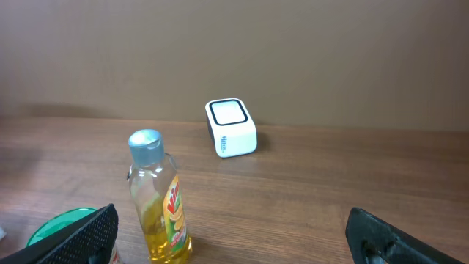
**Question:** Is the straight-line separation between the white barcode scanner and the gripper's fingertips at most 90cm?
**Answer:** yes

**Question:** In comparison with the bottle, is the white barcode scanner positioned left or right in the photo?
**Answer:** right

**Question:** With respect to the camera, is the white barcode scanner moved farther or closer when it's brought to the bottle?
**Answer:** closer

